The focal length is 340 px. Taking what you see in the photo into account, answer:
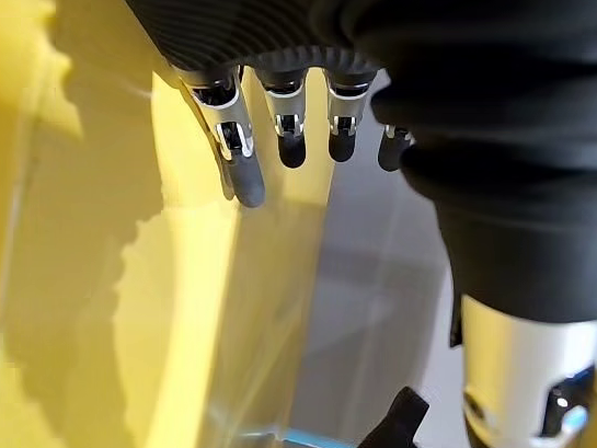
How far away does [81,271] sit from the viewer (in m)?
0.105

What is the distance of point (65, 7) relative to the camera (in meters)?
0.084

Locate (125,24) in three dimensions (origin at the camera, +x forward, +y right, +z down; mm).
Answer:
(101, -49, -57)

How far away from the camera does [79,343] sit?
109mm

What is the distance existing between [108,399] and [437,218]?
131 mm

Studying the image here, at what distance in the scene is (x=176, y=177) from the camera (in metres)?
0.139

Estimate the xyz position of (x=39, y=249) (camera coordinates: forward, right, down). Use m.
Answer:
(0.091, -0.067, 0.007)

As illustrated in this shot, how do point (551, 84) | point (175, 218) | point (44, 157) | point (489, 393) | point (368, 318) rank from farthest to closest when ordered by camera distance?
point (368, 318) > point (175, 218) > point (44, 157) > point (489, 393) > point (551, 84)

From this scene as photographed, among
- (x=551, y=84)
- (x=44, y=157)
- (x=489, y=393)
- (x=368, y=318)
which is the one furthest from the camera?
(x=368, y=318)

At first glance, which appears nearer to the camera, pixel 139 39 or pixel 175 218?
pixel 139 39

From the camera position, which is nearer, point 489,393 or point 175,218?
point 489,393

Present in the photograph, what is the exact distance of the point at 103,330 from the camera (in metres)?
0.118

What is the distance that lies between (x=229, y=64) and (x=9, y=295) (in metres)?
0.081

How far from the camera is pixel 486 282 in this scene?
0.060 m

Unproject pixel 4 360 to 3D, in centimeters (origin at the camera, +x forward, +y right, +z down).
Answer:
(8.8, -7.4, 3.5)

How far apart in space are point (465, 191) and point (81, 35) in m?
0.098

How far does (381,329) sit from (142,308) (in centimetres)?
55.5

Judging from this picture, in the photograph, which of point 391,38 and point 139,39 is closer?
point 391,38

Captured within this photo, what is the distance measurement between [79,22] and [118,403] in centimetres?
12.7

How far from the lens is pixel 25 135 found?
0.267 ft

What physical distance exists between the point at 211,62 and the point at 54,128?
0.140 ft

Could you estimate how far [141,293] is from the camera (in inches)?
5.22

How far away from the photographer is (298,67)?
0.098 metres
